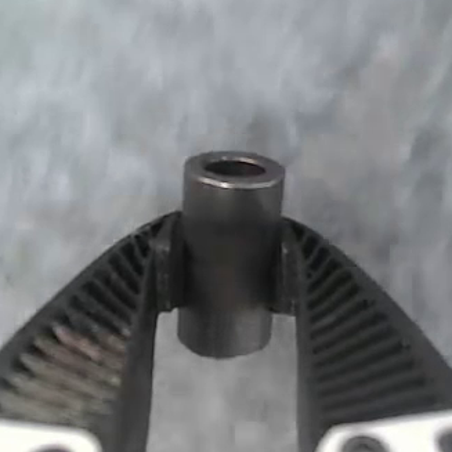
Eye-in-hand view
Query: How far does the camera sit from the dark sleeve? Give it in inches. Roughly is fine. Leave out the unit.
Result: 4
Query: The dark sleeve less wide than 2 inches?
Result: yes
